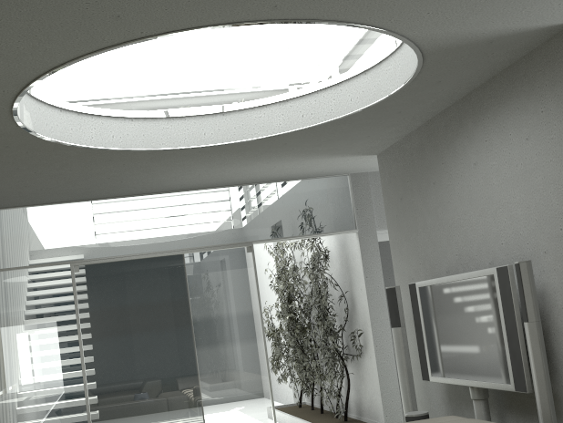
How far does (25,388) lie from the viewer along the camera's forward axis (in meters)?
7.33

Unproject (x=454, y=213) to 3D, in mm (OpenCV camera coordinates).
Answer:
(1282, 21, 6145)

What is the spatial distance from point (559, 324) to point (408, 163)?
7.63 ft

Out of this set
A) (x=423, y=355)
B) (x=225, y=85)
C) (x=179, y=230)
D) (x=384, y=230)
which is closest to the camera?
(x=225, y=85)

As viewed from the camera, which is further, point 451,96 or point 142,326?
point 142,326

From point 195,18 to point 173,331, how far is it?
179 inches

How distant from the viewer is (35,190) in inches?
273

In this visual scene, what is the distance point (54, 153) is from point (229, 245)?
2562mm

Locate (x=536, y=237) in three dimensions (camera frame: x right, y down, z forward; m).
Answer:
(1.56, 0.16, 5.08)

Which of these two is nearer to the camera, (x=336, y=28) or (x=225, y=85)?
(x=336, y=28)

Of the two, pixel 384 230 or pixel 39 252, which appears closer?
pixel 39 252

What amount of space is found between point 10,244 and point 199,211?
185 centimetres

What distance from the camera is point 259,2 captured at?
11.8 ft

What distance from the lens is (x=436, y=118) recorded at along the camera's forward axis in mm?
6288

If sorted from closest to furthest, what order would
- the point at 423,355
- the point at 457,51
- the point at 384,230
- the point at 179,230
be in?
the point at 457,51 < the point at 423,355 < the point at 179,230 < the point at 384,230

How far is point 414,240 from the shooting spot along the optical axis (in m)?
6.92

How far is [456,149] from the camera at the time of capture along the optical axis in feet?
19.7

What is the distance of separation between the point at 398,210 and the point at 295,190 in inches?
54.1

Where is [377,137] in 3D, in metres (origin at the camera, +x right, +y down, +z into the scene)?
(0.79, -0.61, 6.79)

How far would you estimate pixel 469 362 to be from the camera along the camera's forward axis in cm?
560

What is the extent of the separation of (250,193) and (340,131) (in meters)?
1.94

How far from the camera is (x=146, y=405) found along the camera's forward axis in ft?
24.7

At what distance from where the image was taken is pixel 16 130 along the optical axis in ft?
16.5
